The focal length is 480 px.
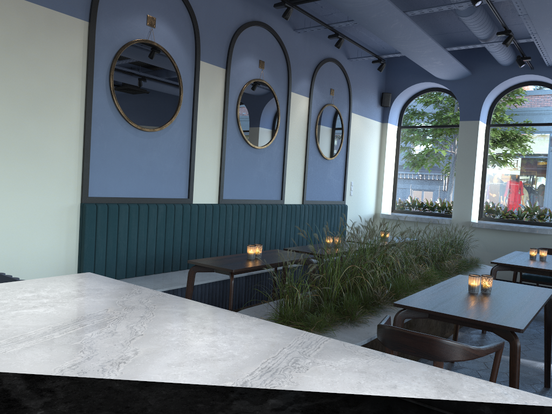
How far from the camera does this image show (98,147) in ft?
13.8

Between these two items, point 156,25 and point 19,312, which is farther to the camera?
point 156,25

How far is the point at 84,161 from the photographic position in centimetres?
408

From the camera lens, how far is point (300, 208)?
6.78m

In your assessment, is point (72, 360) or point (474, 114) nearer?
point (72, 360)

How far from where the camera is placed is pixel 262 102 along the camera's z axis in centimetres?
600

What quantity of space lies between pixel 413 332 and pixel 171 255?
10.5 ft

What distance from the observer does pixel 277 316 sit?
322 centimetres

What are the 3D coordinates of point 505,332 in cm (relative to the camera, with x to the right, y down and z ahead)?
(123, 67, 255)

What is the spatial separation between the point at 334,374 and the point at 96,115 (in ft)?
12.8

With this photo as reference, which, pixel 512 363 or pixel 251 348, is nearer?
pixel 251 348

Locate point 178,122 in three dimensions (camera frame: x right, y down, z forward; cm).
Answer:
(-100, -87, 492)

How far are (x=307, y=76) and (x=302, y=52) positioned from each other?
338mm

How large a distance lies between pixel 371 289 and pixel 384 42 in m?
5.47

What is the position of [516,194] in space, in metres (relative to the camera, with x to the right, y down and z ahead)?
(4.06, -0.21, 8.09)

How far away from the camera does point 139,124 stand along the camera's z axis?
14.8 feet

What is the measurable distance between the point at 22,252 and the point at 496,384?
3.76 meters

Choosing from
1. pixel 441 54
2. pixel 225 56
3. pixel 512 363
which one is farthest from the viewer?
pixel 441 54

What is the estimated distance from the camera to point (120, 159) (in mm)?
4390

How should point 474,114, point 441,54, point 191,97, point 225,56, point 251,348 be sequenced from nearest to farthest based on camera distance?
1. point 251,348
2. point 191,97
3. point 225,56
4. point 441,54
5. point 474,114

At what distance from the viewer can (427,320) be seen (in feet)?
13.5

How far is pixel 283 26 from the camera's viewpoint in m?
6.25

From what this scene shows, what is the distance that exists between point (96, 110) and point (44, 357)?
3707mm
